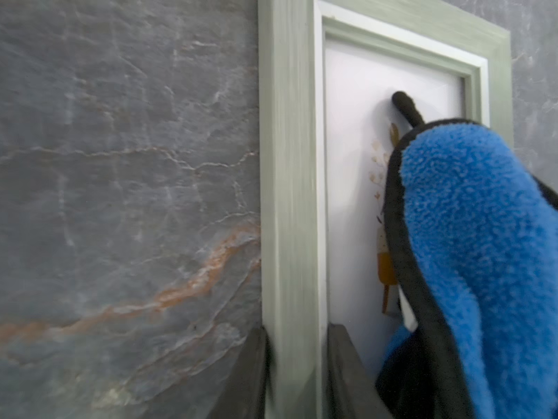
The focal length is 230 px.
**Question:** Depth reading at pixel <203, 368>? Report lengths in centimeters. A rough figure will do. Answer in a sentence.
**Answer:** Pixel <203, 368> has a depth from the camera of 9 centimeters.

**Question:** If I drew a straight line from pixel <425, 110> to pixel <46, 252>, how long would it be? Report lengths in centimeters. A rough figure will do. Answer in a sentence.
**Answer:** Going straight from pixel <425, 110> to pixel <46, 252> covers 17 centimeters.

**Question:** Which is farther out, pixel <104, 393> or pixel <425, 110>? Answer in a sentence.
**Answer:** As for pixel <104, 393> and pixel <425, 110>, the farther away is pixel <425, 110>.

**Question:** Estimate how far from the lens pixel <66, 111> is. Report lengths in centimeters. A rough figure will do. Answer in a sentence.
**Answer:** Looking through the camera, pixel <66, 111> is about 8 centimeters away.

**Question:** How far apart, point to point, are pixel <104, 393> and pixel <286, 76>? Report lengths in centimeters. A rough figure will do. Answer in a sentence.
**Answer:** A string stretched from pixel <104, 393> to pixel <286, 76> would measure 12 centimeters.

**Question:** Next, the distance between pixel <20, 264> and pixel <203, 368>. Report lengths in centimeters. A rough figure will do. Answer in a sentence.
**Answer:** The direct distance between pixel <20, 264> and pixel <203, 368> works out to 7 centimeters.

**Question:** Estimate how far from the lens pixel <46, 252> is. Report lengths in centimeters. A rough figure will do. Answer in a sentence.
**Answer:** Looking through the camera, pixel <46, 252> is about 8 centimeters away.

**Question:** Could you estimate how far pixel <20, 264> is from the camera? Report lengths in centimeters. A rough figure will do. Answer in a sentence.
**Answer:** From the viewpoint of this photo, pixel <20, 264> is 8 centimeters away.

